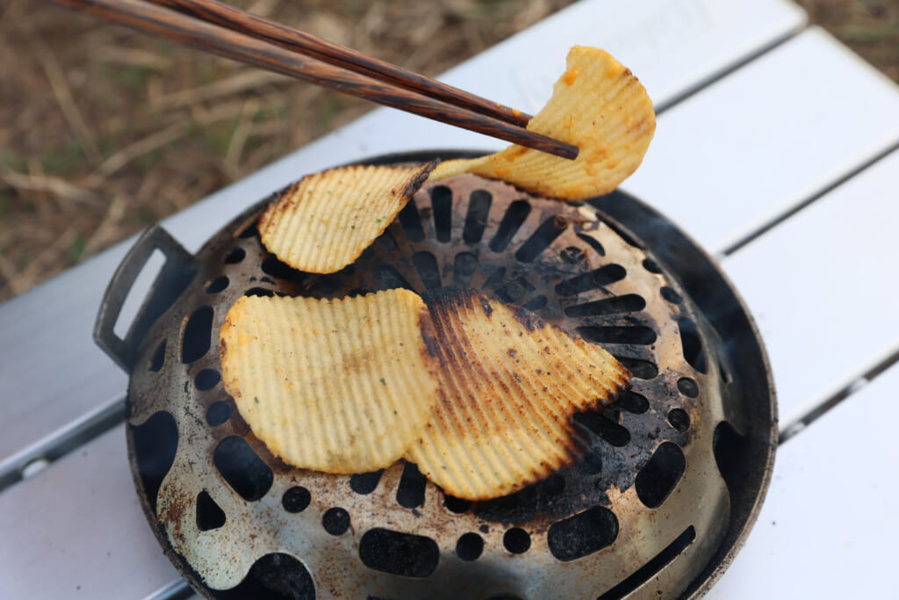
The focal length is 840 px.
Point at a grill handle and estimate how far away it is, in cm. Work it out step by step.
Position in the image: (151, 302)
Endpoints: (110, 357), (173, 237)
Span in the image = sqrt((173 - 110)**2 + (357 - 237)**2) = 136 px
Actual span ~ 3.8 cm
Depth = focal length * actual span / span in the image = 840 * 3.8 / 136 = 23.5 cm
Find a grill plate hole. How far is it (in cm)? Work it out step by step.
Position in the image: (154, 451)
Endpoints: (152, 512), (160, 410)
Span in the image = sqrt((160 - 152)**2 + (512 - 410)**2) = 102 px
Actual span ~ 2.8 cm
Depth = focal length * actual span / span in the image = 840 * 2.8 / 102 = 23.1 cm
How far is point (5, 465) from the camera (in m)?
0.275
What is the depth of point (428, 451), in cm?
19.9
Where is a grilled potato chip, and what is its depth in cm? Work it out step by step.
Position in the image: (582, 123)
Endpoints: (433, 179), (644, 90)
Span in the image = sqrt((644 - 433)**2 + (179 - 90)**2) = 229 px
Actual span ~ 5.7 cm
Depth = focal length * actual span / span in the image = 840 * 5.7 / 229 = 20.9 cm
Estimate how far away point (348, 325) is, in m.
0.208
